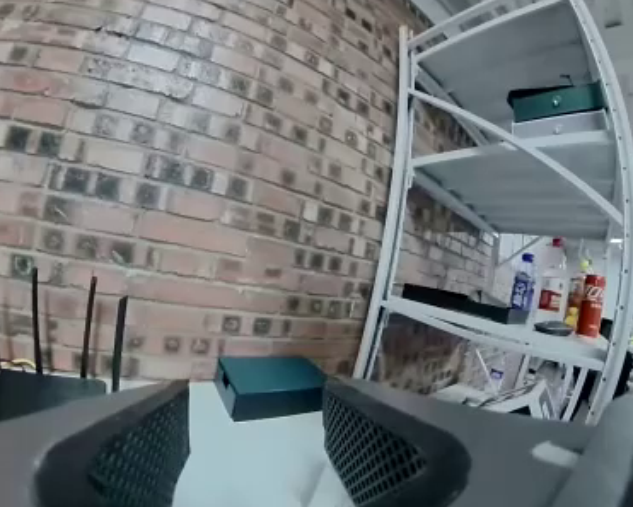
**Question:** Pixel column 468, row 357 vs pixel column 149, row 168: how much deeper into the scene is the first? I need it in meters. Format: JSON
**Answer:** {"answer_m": 1.02}

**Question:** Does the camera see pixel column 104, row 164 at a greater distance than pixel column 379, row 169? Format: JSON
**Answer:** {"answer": false}

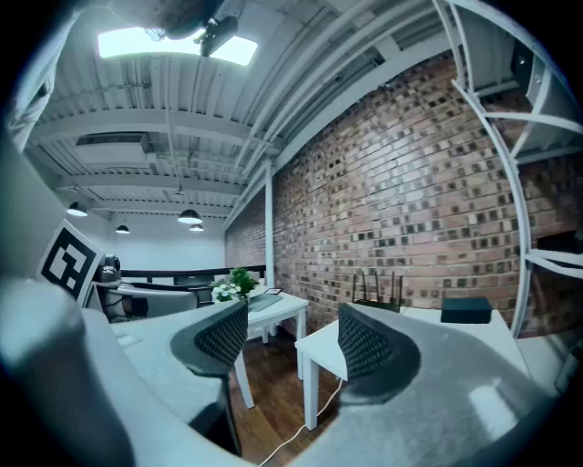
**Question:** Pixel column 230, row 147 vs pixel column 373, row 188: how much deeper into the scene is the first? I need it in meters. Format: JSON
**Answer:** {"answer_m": 1.09}

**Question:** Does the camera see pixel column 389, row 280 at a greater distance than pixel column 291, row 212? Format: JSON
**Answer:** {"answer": false}

